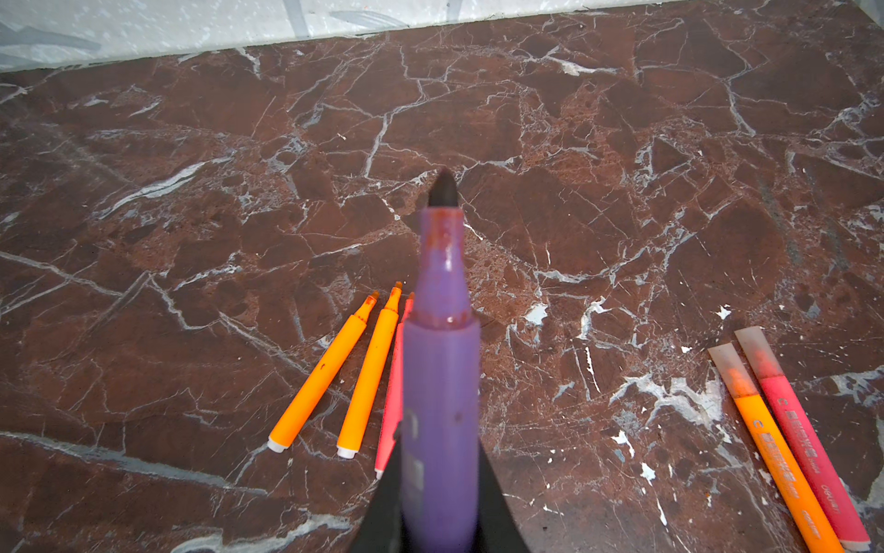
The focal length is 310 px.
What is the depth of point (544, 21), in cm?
40.4
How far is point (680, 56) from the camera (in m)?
0.38
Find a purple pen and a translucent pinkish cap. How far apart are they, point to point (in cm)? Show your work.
Purple pen: at (440, 338), depth ≈ 5.5 cm
Translucent pinkish cap: at (753, 342), depth ≈ 24.0 cm
Gap across the image ≈ 24.5 cm
Depth gap = 24.0 - 5.5 = 18.5 cm
Total distance = √(gap across the image² + depth gap²) = √(24.5² + 18.5²) = 30.7 cm
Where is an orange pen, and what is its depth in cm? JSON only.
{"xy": [302, 406], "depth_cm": 21.7}
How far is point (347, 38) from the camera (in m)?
0.39
